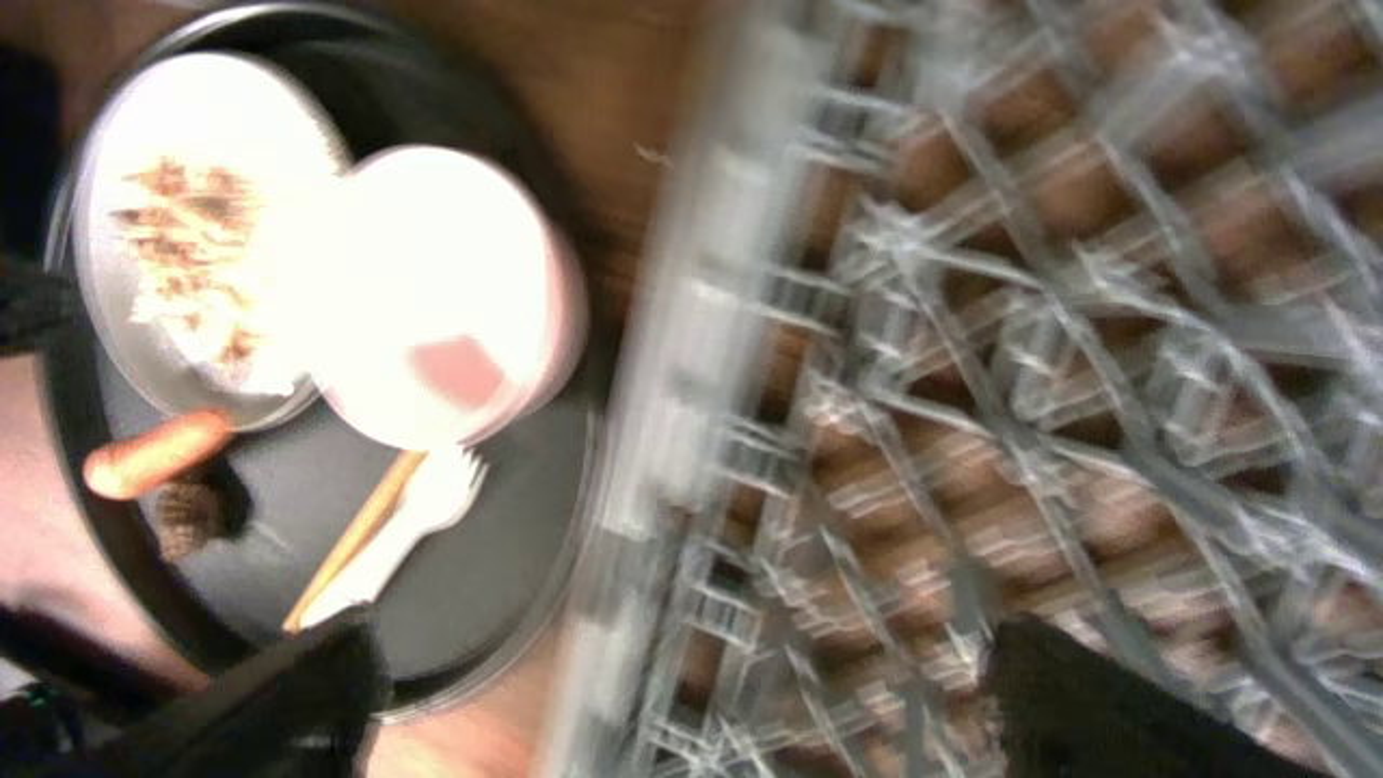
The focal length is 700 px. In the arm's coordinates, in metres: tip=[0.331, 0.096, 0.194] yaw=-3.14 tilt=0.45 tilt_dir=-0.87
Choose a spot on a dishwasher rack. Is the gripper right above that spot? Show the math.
Dishwasher rack: at (1001, 390)
Spot straight below the gripper: (833, 432)
Gap right in the image ≈ 0.060 m
Gap up in the image ≈ 0.020 m
Image right, in the arm's axes = (cos(yaw), sin(yaw)) = (cos(-3.14), sin(-3.14)) = (-1.000, -0.002)
Image up, in the arm's axes = (-sin(yaw), cos(yaw)) = (0.002, -1.000)
Move = gap right × image right + gap up × image up = 0.060 × (-1.000, -0.002) + 0.020 × (0.002, -1.000) = (-0.060, -0.020) m
Goal = tip + move = (0.331, 0.096) + (-0.060, -0.020) = (0.271, 0.076) m
Distance to move = √((-0.060)² + (-0.020)²) = 0.063 m
Lined up (within 0.02 m)? 0.063 ≥ 0.02, so no
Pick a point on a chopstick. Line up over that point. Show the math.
Chopstick: at (377, 508)
Spot straight below the gripper: (833, 432)
Gap right in the image ≈ -0.227 m
Gap up in the image ≈ -0.052 m
Image right, in the arm's axes = (cos(yaw), sin(yaw)) = (cos(-3.14), sin(-3.14)) = (-1.000, -0.002)
Image up, in the arm's axes = (-sin(yaw), cos(yaw)) = (0.002, -1.000)
Move = gap right × image right + gap up × image up = -0.227 × (-1.000, -0.002) + (-0.052) × (0.002, -1.000) = (0.227, 0.052) m
Goal = tip + move = (0.331, 0.096) + (0.227, 0.052) = (0.558, 0.148) m
Distance to move = √(0.227² + 0.052²) = 0.233 m
Lined up before moving (within 0.02 m)? 0.233 ≥ 0.02, so no
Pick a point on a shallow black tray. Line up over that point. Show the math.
Shallow black tray: at (472, 595)
Spot straight below the gripper: (833, 432)
Gap right in the image ≈ -0.176 m
Gap up in the image ≈ -0.093 m
Image right, in the arm's axes = (cos(yaw), sin(yaw)) = (cos(-3.14), sin(-3.14)) = (-1.000, -0.002)
Image up, in the arm's axes = (-sin(yaw), cos(yaw)) = (0.002, -1.000)
Move = gap right × image right + gap up × image up = -0.176 × (-1.000, -0.002) + (-0.093) × (0.002, -1.000) = (0.176, 0.093) m
Goal = tip + move = (0.331, 0.096) + (0.176, 0.093) = (0.507, 0.189) m
Distance to move = √(0.176² + 0.093²) = 0.199 m
Lined up before moving (within 0.02 m)? 0.199 ≥ 0.02, so no
